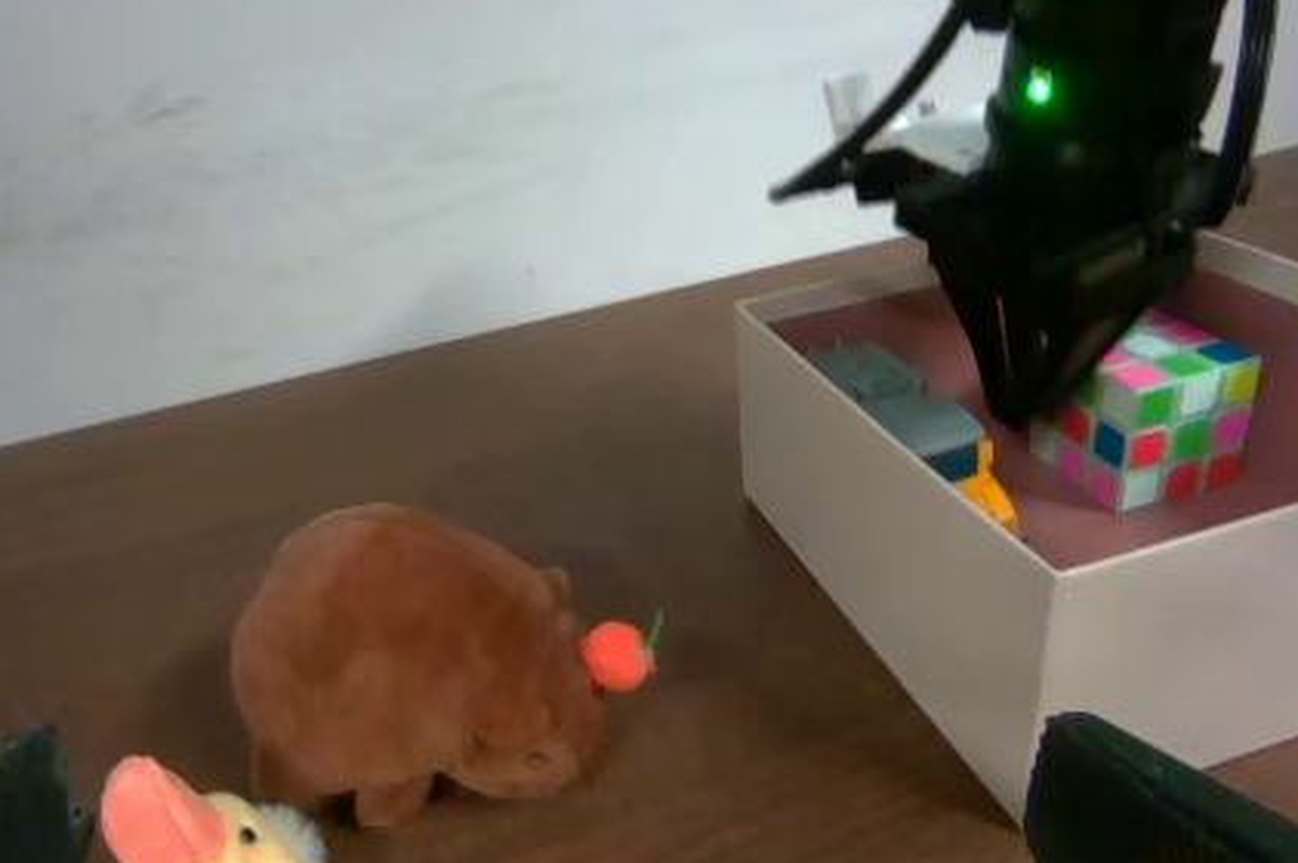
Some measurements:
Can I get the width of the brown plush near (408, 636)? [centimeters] Approximately 10.4 cm.
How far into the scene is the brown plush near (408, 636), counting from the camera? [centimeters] Somewhere near 28.3 cm.
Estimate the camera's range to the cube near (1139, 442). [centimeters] That's 38.5 cm.
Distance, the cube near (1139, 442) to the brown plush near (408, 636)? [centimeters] I'd say 29.0 cm.
